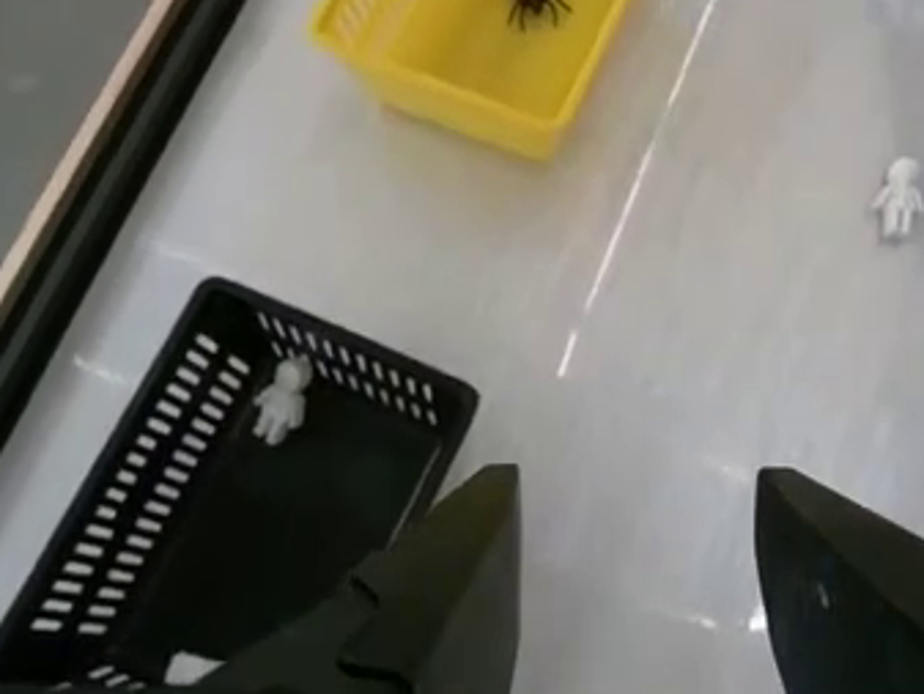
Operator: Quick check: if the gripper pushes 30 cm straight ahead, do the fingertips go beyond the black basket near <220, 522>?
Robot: Yes
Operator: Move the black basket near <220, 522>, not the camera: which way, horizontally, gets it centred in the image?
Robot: Right
